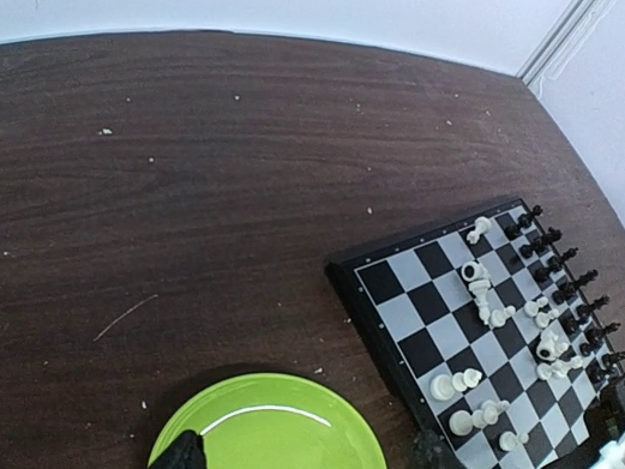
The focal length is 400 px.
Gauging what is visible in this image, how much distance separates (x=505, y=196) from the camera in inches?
18.18

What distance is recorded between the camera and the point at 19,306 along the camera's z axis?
0.736 feet

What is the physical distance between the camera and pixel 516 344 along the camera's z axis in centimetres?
32.1

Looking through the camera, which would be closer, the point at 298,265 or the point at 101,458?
the point at 101,458

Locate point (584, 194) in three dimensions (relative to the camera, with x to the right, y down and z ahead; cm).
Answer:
(44.3, -6.6, 55.4)

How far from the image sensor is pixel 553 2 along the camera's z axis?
58.8 cm

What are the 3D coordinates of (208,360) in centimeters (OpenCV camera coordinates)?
(-6.9, 8.3, 25.3)

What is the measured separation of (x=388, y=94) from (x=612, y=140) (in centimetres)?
47.7

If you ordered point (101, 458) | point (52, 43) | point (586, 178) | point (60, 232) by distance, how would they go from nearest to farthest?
point (101, 458) → point (60, 232) → point (52, 43) → point (586, 178)

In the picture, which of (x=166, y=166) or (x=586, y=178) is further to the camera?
(x=586, y=178)

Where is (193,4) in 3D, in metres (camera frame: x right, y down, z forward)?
(-0.147, -0.289, 0.436)

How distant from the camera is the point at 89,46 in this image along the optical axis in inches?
14.87

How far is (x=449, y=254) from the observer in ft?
1.15

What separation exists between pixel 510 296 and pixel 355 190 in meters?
0.18

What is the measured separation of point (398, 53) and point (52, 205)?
521 millimetres

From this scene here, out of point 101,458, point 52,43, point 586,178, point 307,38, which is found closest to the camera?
point 101,458

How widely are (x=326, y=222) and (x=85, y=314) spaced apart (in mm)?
207

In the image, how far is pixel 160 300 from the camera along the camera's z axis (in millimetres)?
264

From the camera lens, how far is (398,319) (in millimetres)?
298

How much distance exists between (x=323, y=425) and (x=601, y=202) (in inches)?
24.14

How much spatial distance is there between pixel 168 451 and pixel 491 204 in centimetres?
44.4

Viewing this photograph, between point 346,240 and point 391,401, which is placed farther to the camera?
point 346,240

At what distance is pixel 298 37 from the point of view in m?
0.51
